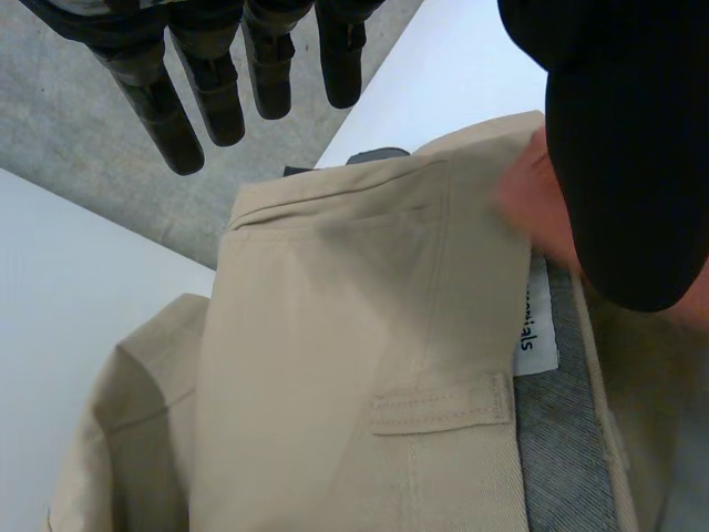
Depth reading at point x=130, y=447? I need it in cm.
About 25.5 cm
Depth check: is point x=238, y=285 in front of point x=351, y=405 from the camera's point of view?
No
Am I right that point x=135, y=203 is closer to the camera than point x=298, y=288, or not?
No
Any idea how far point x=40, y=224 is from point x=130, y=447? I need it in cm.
About 41.9 cm
